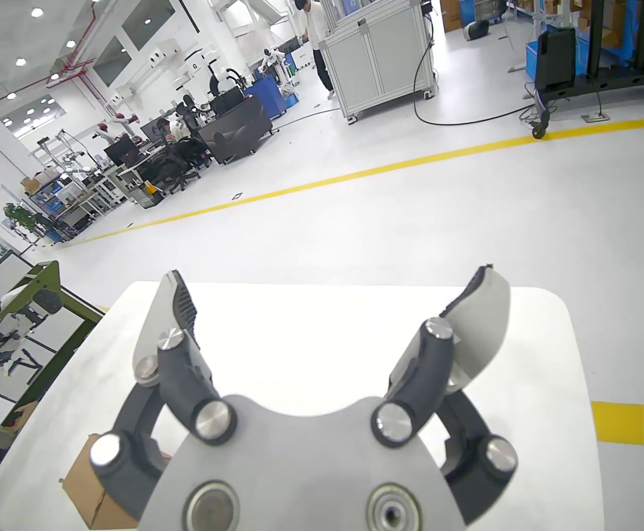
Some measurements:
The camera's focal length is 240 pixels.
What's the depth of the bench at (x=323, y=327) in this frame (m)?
about 0.353 m
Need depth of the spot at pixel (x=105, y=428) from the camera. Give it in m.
about 0.382 m
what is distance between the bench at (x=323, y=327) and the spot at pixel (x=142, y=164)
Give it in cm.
about 378.2 cm
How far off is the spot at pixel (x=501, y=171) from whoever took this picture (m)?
about 1.291 m
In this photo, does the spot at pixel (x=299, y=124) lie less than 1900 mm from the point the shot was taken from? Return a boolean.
false
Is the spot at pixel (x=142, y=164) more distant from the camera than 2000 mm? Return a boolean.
true
